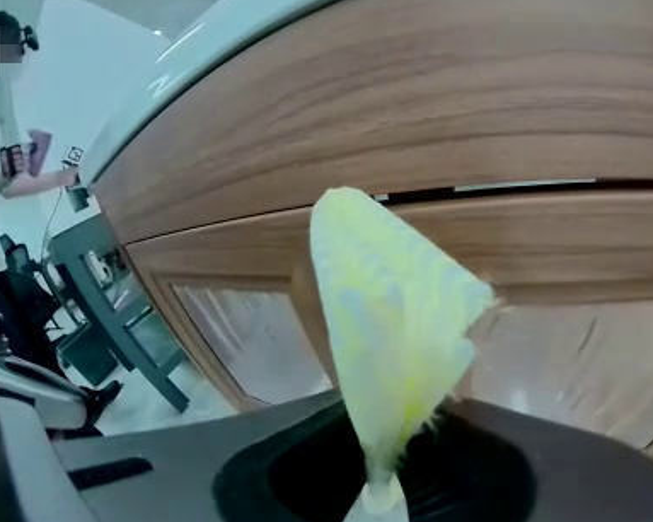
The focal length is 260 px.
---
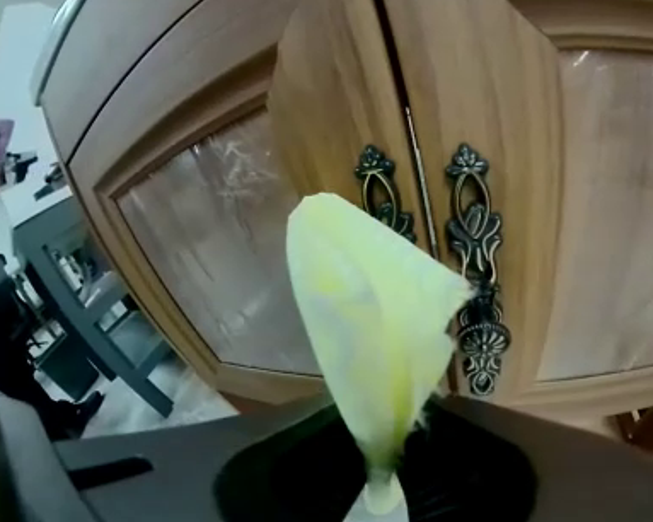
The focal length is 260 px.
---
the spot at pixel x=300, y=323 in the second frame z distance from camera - 161 mm
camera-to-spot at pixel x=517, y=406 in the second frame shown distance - 128 mm
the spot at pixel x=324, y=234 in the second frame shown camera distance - 100 mm
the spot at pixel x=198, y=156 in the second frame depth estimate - 121 mm
